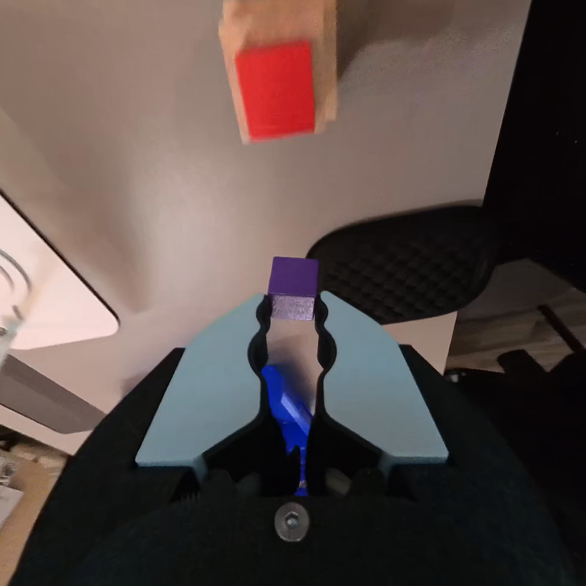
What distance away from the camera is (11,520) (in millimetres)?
234

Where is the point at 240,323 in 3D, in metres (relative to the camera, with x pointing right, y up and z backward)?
(-0.019, -0.012, -0.105)

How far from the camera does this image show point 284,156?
0.763 feet

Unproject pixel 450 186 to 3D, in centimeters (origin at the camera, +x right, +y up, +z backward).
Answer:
(12.9, 8.6, -25.1)

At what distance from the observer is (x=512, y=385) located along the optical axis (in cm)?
93.6

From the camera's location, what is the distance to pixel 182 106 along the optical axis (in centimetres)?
20.9

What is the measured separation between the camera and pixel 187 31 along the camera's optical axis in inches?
7.30

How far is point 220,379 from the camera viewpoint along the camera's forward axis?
81 mm

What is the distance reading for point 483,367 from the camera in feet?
5.736

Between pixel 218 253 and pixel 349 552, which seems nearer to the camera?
pixel 349 552

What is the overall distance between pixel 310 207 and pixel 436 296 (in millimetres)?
163

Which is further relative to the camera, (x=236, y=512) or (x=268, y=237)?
(x=268, y=237)

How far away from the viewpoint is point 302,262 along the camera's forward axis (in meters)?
0.129

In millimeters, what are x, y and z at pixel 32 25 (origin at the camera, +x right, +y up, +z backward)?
(-148, 151, -181)

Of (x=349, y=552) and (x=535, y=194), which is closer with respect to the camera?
(x=349, y=552)

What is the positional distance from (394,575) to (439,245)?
0.267 metres

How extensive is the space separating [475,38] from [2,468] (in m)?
0.447

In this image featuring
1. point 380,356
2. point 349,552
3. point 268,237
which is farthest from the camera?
point 268,237

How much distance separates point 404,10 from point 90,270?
319mm

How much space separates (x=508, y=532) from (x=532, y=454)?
601mm

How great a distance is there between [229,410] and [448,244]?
258mm

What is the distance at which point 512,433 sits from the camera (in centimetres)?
57.3

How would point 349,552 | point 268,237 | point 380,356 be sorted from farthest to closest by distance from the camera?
point 268,237
point 380,356
point 349,552
